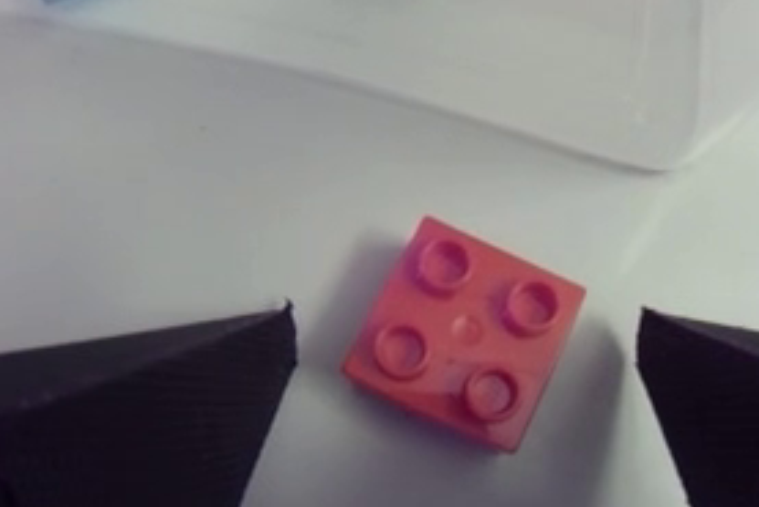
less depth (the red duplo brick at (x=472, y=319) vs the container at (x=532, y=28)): The red duplo brick
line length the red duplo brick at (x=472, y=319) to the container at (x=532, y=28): 8 cm
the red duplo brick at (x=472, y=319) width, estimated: 3 cm
